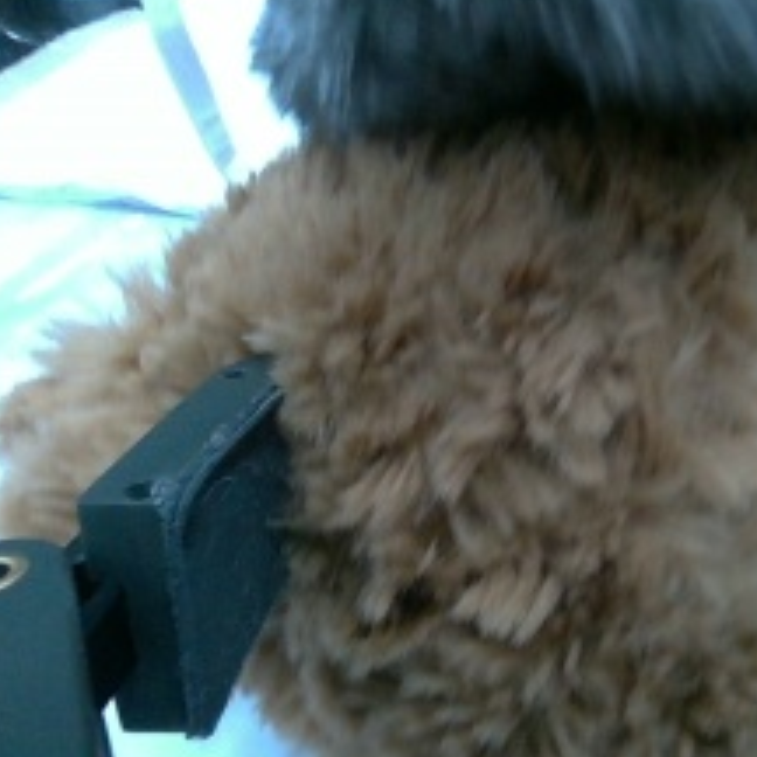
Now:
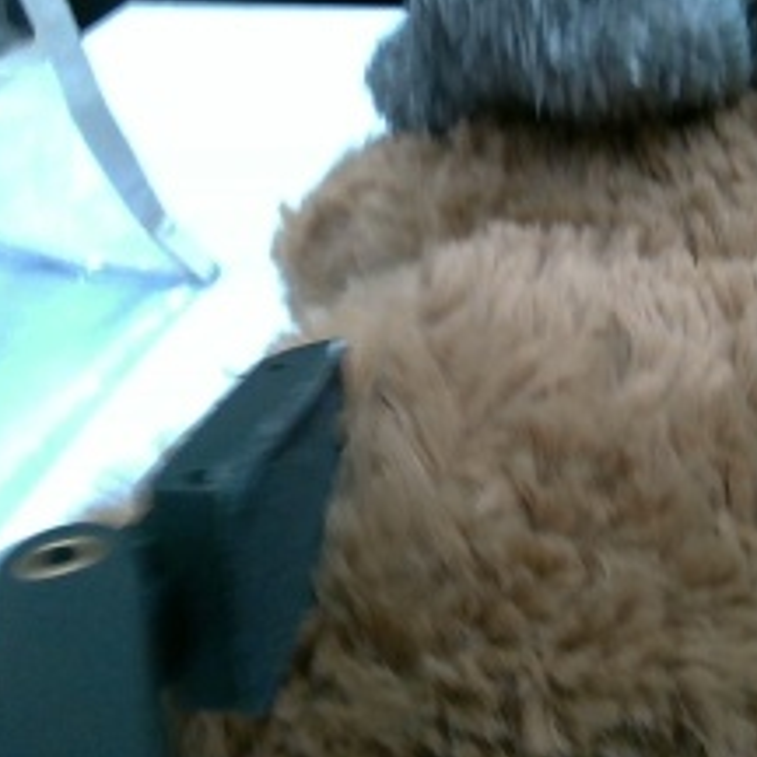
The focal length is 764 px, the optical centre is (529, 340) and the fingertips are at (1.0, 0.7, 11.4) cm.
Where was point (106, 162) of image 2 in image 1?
[188, 99]
